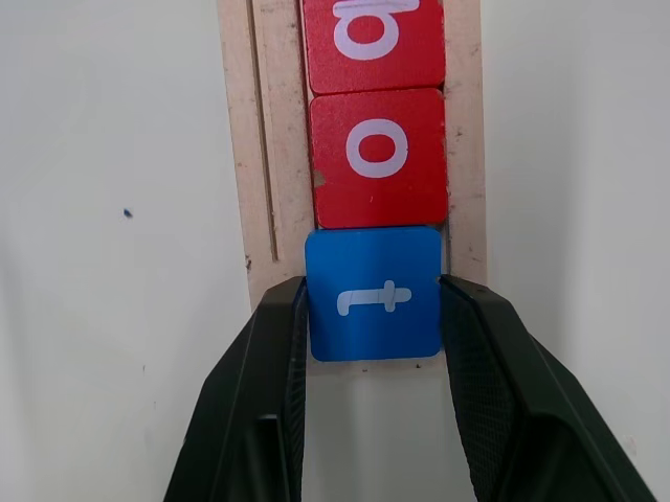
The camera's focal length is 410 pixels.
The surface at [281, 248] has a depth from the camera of 10.6cm.
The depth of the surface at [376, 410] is 10.8cm.
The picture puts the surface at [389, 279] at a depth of 9.2cm.
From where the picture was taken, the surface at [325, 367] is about 11.0cm away.
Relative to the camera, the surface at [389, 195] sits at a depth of 9.7cm.
